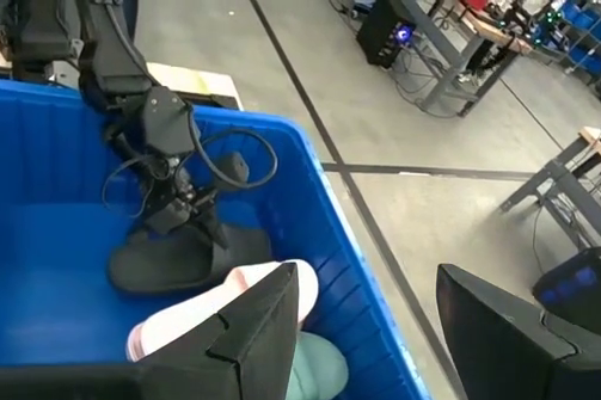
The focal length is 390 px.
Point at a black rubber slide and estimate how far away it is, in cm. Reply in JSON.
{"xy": [173, 263], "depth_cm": 58.0}
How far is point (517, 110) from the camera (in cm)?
490.7
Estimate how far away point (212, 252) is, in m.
0.583
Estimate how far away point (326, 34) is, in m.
3.653
